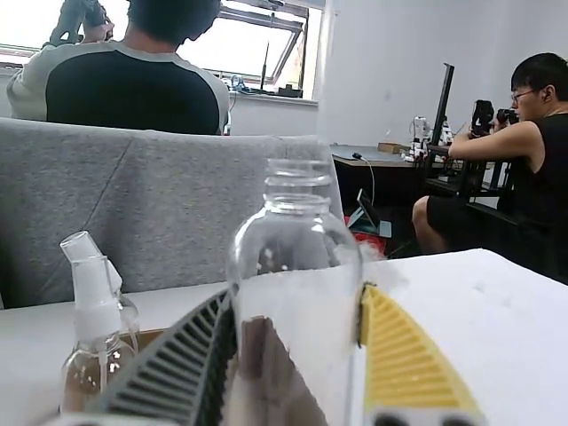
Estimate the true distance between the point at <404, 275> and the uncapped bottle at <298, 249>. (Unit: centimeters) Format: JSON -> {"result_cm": 52.5}
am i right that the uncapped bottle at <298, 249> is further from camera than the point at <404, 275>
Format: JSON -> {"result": false}
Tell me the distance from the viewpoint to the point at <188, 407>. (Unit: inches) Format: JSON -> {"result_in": 3.4}
